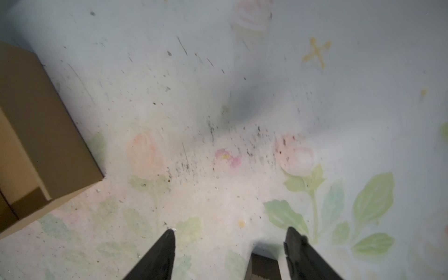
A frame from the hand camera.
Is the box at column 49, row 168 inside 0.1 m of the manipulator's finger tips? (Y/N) N
